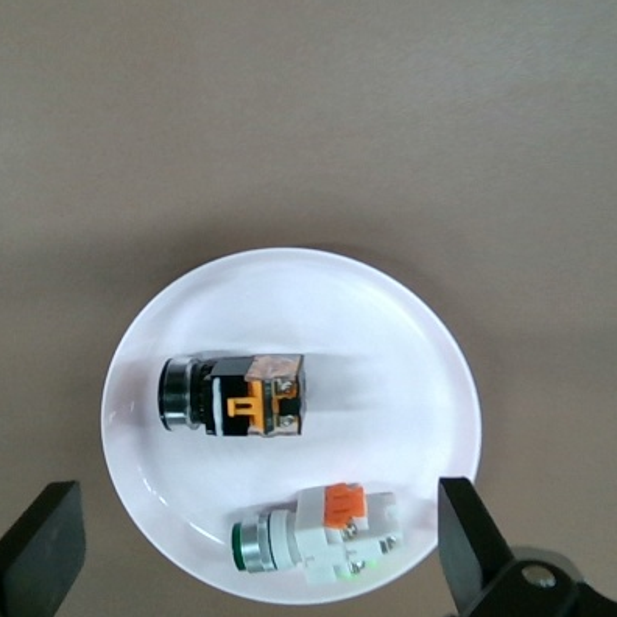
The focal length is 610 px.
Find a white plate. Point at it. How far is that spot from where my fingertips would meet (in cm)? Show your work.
Where the fingertips would meet: at (259, 490), depth ≈ 16.4 cm
White plate: at (391, 424), depth ≈ 30.0 cm
Forward = object depth − fingertip depth = 30.0 − 16.4 = 13.6 cm
Right of the fingertips ≈ 5.7 cm
Down from the fingertips ≈ 1.7 cm
Total distance = √(forward² + right² + down²) = √(13.6² + 5.7² + 1.7²) = 14.8 cm
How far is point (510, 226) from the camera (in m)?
0.284
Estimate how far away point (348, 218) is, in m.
0.289
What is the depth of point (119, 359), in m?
0.292
